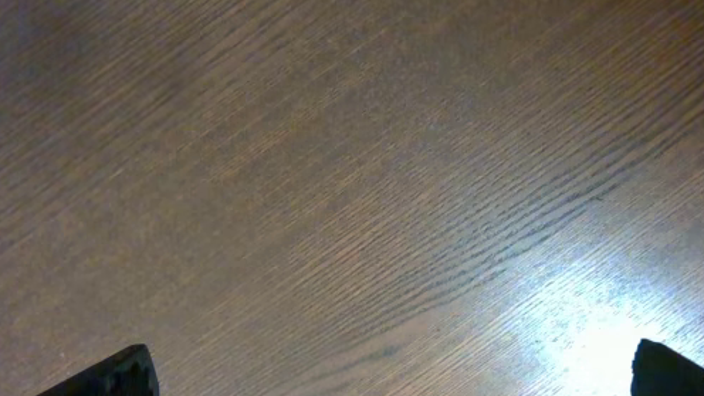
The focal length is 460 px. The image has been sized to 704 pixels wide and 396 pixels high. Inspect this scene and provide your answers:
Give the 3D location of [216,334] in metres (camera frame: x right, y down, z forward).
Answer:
(-0.074, 0.075, 0.257)

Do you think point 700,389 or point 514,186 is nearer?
point 700,389

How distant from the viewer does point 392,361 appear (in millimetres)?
263

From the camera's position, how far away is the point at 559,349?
10.49 inches

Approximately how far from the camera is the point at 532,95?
0.249 metres

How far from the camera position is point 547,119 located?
0.823 feet

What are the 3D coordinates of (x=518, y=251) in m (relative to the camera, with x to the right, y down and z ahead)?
(0.096, 0.031, 0.258)

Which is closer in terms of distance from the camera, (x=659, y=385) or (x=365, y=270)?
(x=659, y=385)

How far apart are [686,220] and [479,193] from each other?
0.422 ft

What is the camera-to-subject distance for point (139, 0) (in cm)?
23.6

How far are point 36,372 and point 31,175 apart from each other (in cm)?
10.7

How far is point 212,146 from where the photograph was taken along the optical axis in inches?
9.66

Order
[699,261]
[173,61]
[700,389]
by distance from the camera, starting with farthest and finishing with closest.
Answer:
[699,261] > [173,61] > [700,389]

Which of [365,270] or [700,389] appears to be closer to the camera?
[700,389]

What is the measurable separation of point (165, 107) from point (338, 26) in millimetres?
99

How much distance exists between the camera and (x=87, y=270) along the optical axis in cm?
25.0

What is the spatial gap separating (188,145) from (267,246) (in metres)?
0.067

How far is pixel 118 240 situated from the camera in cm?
24.9

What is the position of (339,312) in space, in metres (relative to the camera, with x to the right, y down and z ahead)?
(-0.006, 0.064, 0.258)

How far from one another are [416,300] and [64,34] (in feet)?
0.748

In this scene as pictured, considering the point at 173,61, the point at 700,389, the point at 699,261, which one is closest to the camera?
the point at 700,389

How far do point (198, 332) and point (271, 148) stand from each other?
10.9 centimetres

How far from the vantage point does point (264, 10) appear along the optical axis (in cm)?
23.9
